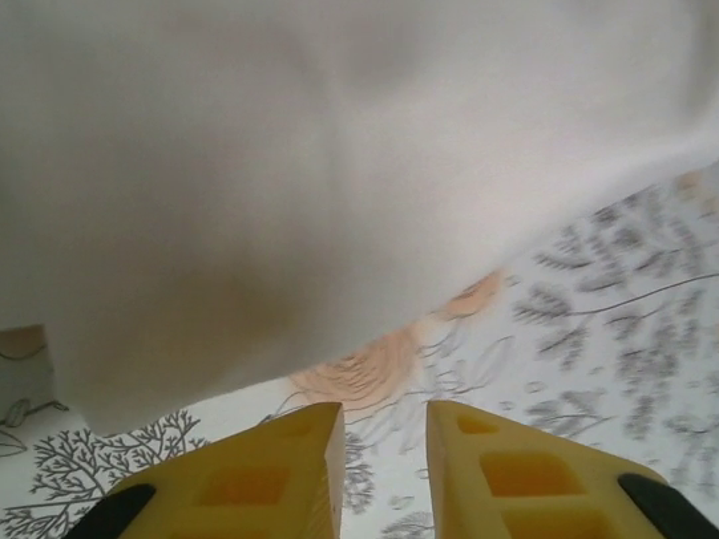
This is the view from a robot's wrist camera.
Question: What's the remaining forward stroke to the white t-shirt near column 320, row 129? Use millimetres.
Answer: The white t-shirt near column 320, row 129: 33 millimetres.

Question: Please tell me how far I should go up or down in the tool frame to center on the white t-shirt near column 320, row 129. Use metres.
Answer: Shift 0.045 metres up.

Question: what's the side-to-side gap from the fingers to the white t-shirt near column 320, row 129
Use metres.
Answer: Just about 0.013 metres left.

